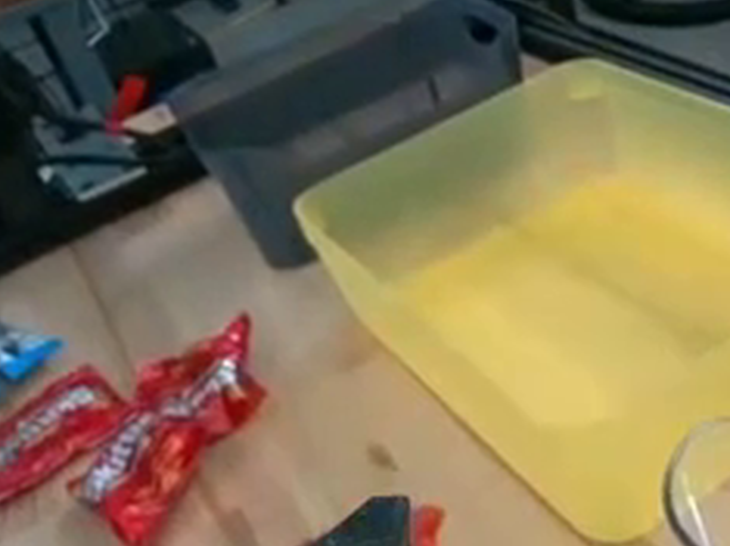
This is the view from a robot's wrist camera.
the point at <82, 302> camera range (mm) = 570
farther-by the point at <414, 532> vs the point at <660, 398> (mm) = 56
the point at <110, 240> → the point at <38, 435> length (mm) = 167
